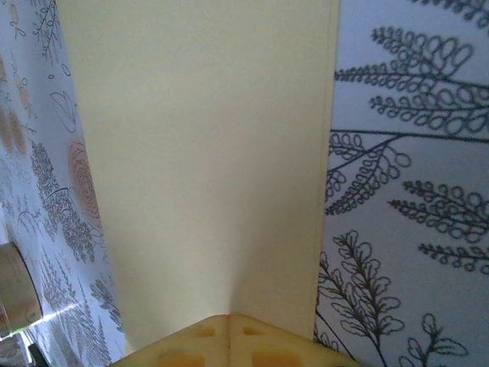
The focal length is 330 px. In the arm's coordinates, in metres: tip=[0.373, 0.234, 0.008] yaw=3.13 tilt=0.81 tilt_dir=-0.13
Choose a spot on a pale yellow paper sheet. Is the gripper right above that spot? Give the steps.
Pale yellow paper sheet: at (205, 95)
Going straight down, the gripper lands at: (233, 328)
Offset right in the picture ~ -0.006 m
Offset up in the picture ~ 0.063 m
Picture right, in the arm's axes = (cos(yaw), sin(yaw)) = (cos(3.13), sin(3.13)) = (-1.000, 0.012)
Picture up, in the arm's axes = (-sin(yaw), cos(yaw)) = (-0.012, -1.000)
Move = offset right * picture right + offset up * picture up = -0.006 * (-1.000, 0.012) + 0.063 * (-0.012, -1.000) = (0.005, -0.063) m
New position = tip + move = (0.373, 0.234) + (0.005, -0.063) = (0.378, 0.171) m
Distance to move = sqrt(0.005**2 + (-0.063)**2) = 0.063 m
Lined up (within 0.02 m)? 0.063 >= 0.02, so no
